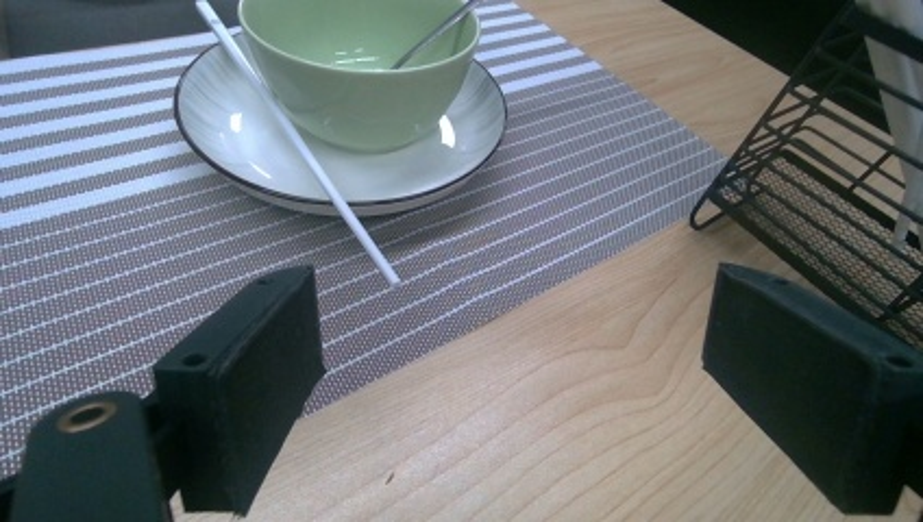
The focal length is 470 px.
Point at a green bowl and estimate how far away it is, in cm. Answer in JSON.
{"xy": [327, 44], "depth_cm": 28.7}
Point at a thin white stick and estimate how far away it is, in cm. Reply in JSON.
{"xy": [257, 85], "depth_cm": 25.1}
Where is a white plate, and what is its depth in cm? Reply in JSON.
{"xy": [392, 181], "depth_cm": 26.2}
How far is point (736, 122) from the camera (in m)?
0.368
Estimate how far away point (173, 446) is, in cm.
6.1
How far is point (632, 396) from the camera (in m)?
0.209
